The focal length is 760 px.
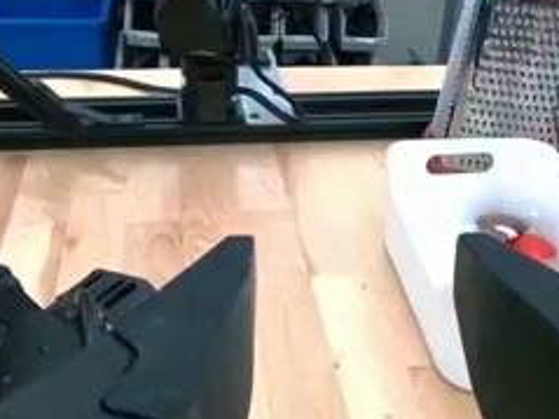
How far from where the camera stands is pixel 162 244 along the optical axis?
0.615 metres

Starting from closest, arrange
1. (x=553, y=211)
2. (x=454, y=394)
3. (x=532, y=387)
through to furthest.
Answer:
(x=532, y=387), (x=454, y=394), (x=553, y=211)

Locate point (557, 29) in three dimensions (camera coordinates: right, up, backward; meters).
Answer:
(0.232, 0.151, -0.623)

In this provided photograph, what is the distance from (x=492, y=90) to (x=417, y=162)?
11.4 centimetres

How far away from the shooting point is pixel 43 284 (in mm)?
566

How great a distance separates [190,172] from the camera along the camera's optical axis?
0.706 metres

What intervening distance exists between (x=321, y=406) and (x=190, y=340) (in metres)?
0.426

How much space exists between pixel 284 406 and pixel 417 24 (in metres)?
2.872

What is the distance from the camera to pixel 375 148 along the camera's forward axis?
75.7 cm

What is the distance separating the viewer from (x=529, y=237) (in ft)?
1.936

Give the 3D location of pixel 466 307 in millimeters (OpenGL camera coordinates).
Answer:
(25, -13, -102)

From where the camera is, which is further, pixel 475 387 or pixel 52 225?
pixel 52 225

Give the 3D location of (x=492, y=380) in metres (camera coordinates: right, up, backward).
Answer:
(0.026, -0.020, -0.094)

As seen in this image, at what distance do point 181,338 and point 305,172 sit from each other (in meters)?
0.643

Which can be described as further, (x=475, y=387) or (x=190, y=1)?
(x=190, y=1)

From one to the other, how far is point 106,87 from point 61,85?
0.165ft

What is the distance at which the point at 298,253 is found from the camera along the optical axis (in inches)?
24.04

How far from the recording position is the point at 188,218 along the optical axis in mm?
645

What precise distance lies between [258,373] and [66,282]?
0.167 meters

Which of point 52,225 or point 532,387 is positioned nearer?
point 532,387

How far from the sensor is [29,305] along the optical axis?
14.27 inches

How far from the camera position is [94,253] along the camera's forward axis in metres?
0.599

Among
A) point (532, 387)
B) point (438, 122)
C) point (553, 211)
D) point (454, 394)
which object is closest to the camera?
point (532, 387)
